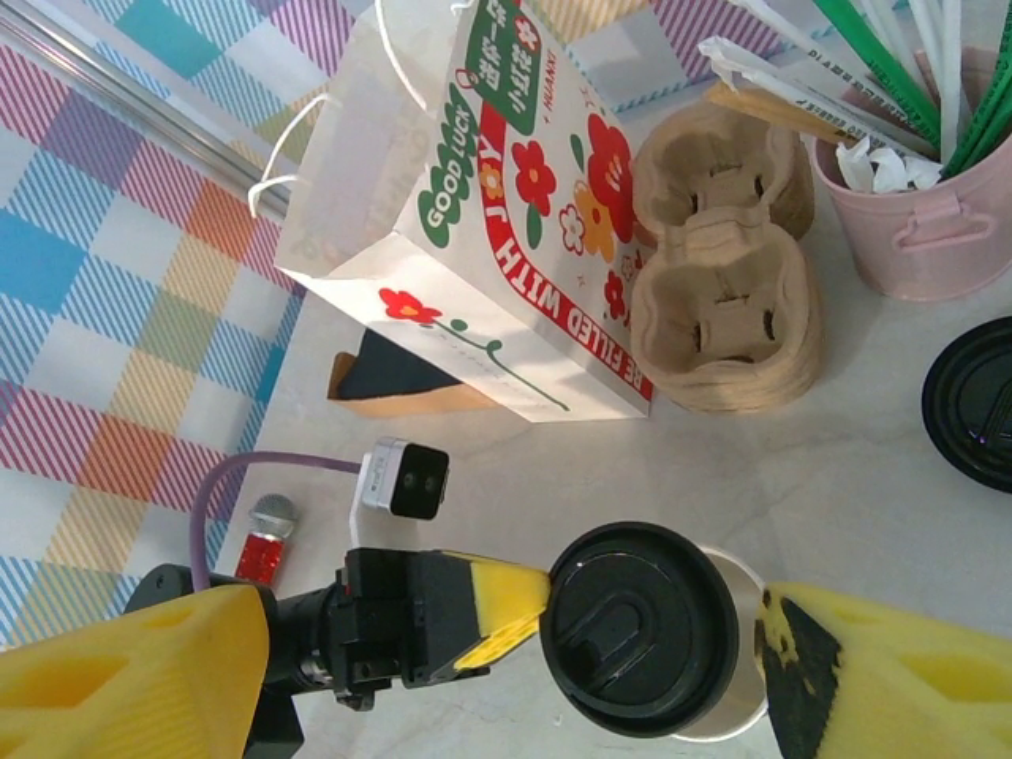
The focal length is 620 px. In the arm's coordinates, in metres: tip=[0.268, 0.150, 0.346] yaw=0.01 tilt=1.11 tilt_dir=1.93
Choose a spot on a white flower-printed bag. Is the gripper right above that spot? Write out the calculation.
White flower-printed bag: at (475, 207)
Where the gripper would land: (870, 711)
Offset right in the image ≈ -0.088 m
Offset up in the image ≈ 0.226 m
Image right, in the arm's axes = (cos(yaw), sin(yaw)) = (cos(0.01), sin(0.01)) = (1.000, 0.010)
Image up, in the arm's axes = (-sin(yaw), cos(yaw)) = (-0.010, 1.000)
Move = offset right × image right + offset up × image up = -0.088 × (1.000, 0.010) + 0.226 × (-0.010, 1.000) = (-0.090, 0.225) m
Target = tip + move = (0.268, 0.150) + (-0.090, 0.225) = (0.178, 0.375) m
Distance to move = √((-0.090)² + 0.225²) = 0.242 m
Lined up (within 0.02 m)? 0.242 ≥ 0.02, so no
